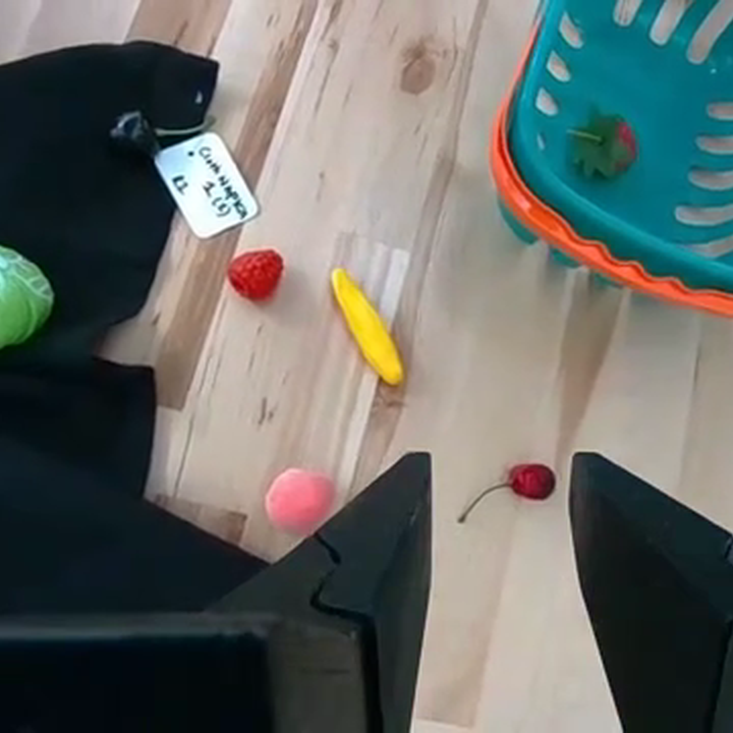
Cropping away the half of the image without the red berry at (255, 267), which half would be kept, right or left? left
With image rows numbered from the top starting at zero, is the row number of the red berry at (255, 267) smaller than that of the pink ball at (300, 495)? yes
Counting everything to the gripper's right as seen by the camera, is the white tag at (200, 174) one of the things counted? no
